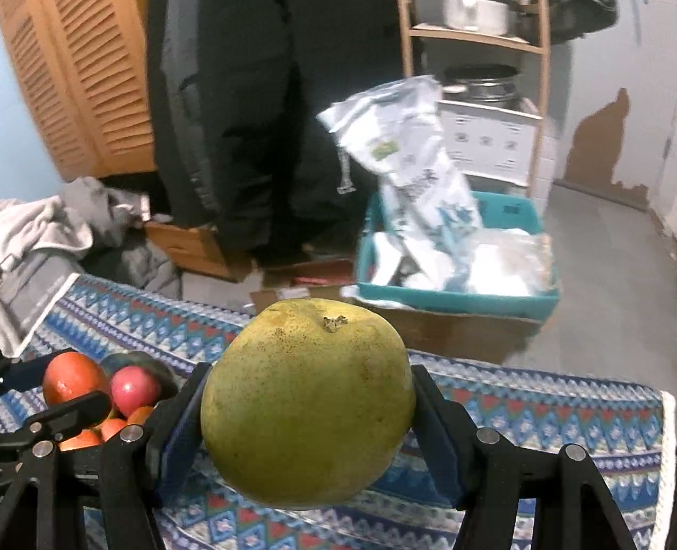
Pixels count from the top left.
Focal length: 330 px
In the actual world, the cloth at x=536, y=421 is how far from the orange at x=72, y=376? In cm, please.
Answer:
Approximately 44 cm
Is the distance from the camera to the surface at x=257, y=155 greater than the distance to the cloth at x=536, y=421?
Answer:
Yes
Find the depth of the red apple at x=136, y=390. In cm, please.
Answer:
Approximately 34 cm
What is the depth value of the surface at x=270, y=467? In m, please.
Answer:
Approximately 0.08 m
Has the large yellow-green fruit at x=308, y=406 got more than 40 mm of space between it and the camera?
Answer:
Yes
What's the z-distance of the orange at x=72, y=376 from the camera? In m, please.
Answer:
Approximately 0.13 m
